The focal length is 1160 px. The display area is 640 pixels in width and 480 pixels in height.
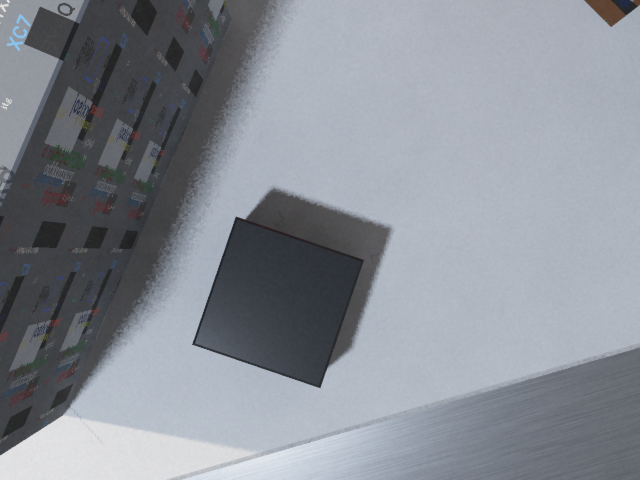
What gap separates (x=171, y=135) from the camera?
15.94 inches

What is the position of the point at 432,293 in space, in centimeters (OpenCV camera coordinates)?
(4.2, 2.0, 43.0)

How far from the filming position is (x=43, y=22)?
9.31 inches

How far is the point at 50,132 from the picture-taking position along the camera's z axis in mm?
250

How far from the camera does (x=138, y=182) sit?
14.96 inches

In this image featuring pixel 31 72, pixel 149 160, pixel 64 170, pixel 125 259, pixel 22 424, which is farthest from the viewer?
pixel 125 259

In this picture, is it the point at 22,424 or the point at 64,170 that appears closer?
the point at 64,170

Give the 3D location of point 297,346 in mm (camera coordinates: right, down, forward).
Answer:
(-7, 35, 385)

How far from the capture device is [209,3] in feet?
1.216

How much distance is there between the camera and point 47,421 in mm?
401

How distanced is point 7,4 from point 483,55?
232 mm

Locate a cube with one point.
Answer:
[278, 302]

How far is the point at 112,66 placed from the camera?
280mm

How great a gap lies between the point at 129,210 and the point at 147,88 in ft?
0.214

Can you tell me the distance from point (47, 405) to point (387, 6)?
188mm

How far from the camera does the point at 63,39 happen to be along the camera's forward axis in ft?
0.775

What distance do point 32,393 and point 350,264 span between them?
0.359 ft

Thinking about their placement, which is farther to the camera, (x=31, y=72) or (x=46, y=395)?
(x=46, y=395)
